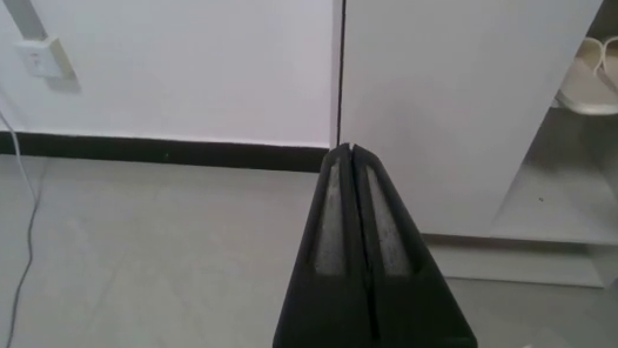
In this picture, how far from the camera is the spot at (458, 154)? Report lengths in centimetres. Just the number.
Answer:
45.4
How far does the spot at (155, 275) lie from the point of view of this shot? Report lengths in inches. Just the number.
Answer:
25.6
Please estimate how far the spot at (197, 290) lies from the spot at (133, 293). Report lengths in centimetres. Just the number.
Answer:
10.5
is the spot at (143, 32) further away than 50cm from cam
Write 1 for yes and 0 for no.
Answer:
1
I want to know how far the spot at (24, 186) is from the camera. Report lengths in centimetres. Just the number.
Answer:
78.0
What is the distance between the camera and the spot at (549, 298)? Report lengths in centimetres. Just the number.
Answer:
61.6
